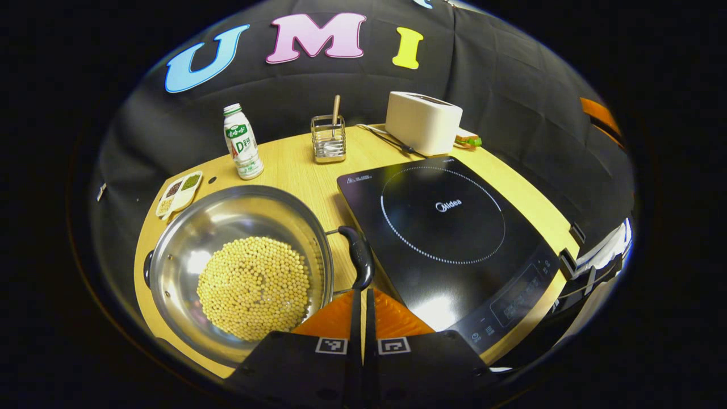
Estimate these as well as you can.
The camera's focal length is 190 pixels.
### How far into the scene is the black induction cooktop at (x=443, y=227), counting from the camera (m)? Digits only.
0.214

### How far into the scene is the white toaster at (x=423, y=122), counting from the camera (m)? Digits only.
0.360

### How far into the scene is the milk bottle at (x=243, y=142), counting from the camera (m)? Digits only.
0.296

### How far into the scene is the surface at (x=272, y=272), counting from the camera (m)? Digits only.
0.209

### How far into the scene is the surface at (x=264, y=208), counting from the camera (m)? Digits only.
0.243

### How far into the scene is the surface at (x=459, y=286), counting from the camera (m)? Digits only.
0.159

